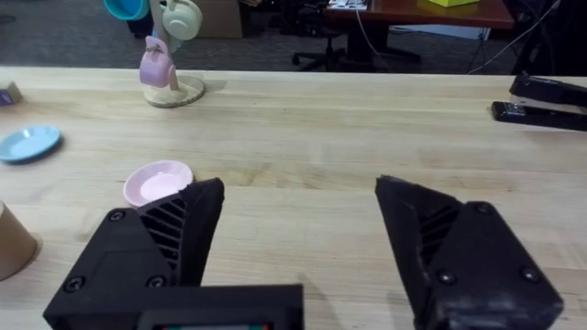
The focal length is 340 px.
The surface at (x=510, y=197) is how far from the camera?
approximately 38.6 cm
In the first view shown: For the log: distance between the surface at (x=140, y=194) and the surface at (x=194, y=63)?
approximately 258.2 cm
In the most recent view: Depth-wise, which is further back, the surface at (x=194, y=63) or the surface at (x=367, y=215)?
the surface at (x=194, y=63)
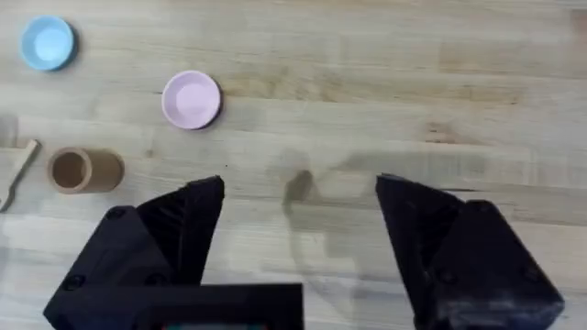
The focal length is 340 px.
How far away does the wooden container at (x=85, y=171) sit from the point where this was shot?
approximately 44.3 cm
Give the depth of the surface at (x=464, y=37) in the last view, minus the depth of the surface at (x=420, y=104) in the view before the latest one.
-11.2 cm
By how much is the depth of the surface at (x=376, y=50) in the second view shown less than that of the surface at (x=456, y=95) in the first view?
12.4 cm
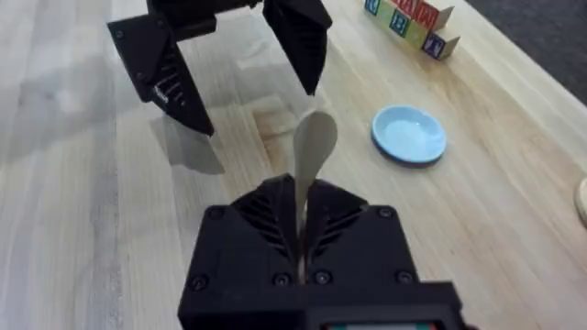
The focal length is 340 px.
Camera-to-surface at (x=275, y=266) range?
approximately 11.7 cm
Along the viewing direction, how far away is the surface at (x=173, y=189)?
approximately 30.2 cm
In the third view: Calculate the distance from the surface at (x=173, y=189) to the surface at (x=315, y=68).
approximately 16.9 cm
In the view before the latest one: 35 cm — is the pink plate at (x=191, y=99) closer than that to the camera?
no
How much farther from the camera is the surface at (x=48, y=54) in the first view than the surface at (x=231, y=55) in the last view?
253.1 cm
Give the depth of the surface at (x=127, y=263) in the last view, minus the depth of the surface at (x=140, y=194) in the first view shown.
-13.7 cm
